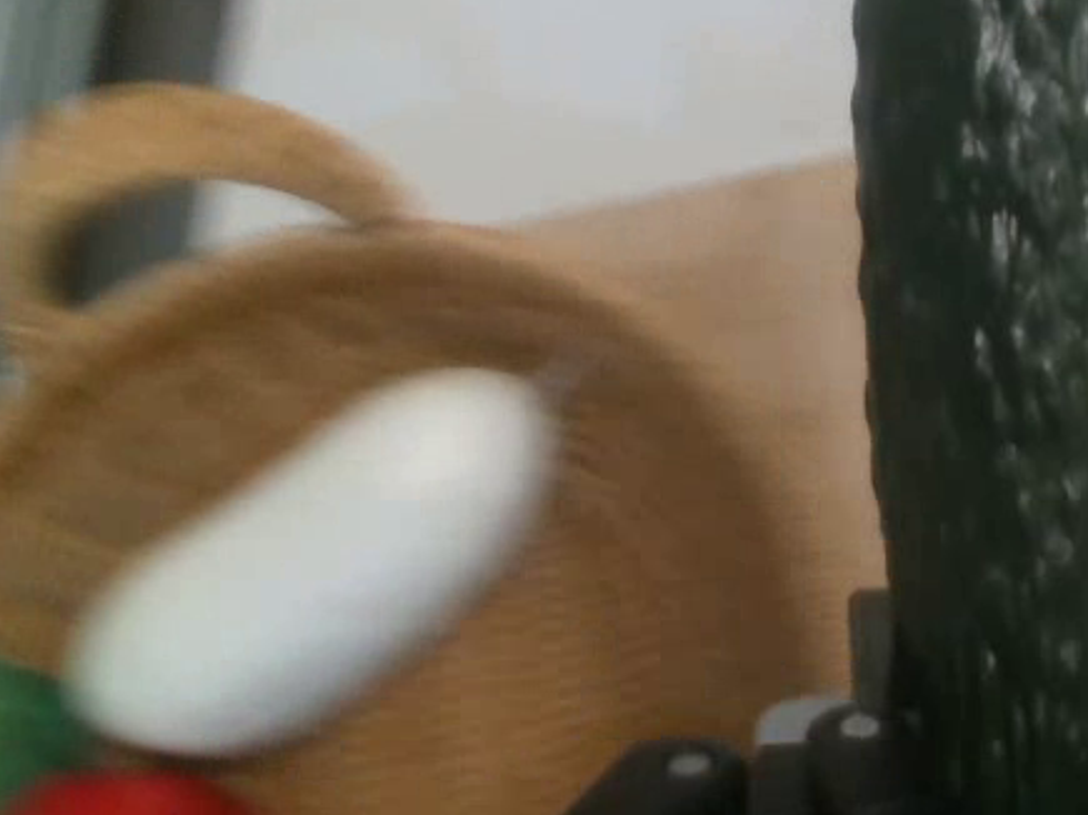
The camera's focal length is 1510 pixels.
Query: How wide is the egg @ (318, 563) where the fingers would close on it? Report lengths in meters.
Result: around 0.059 m
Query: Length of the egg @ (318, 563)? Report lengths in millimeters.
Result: around 133 mm
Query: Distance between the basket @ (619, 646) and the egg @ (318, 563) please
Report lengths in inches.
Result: around 3.1 in
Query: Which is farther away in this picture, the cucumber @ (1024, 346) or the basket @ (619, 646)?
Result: the basket
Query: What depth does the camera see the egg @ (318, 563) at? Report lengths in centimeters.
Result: around 36.7 cm
